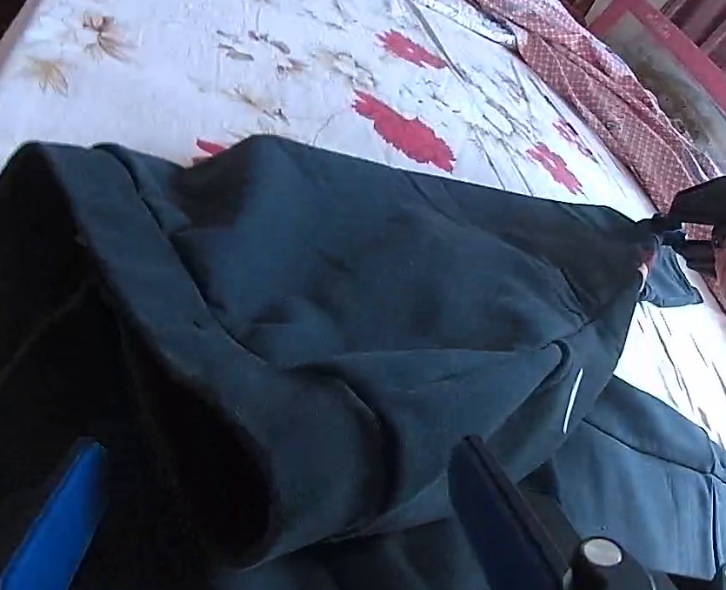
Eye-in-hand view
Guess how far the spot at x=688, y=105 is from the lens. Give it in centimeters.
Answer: 154.7
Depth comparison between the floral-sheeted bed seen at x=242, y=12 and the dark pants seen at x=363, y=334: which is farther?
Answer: floral-sheeted bed
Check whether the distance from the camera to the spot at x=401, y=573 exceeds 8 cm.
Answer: Yes.
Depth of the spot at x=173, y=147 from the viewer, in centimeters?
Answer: 26.4
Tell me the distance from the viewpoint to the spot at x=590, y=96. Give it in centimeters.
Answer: 99.0
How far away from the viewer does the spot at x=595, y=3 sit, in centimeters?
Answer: 192.9
